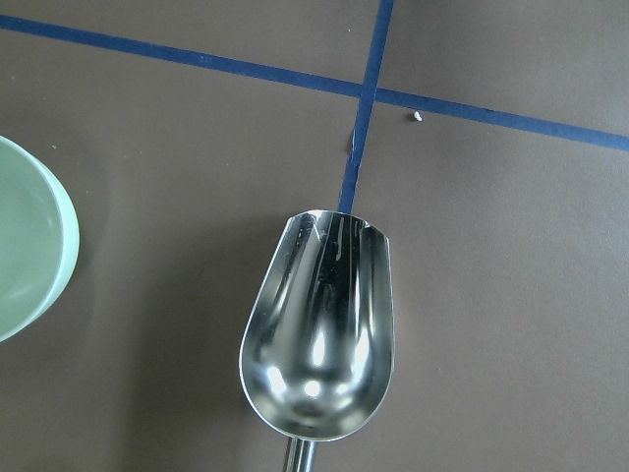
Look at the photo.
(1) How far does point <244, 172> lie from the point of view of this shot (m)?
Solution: Depth: 0.325 m.
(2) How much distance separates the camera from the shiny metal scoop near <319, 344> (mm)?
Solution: 298 mm from the camera.
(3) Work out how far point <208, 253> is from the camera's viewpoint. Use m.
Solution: That's 0.325 m.
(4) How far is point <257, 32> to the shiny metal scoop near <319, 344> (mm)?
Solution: They're about 224 mm apart.
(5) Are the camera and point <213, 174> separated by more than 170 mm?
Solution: yep
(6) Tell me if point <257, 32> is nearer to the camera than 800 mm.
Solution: yep
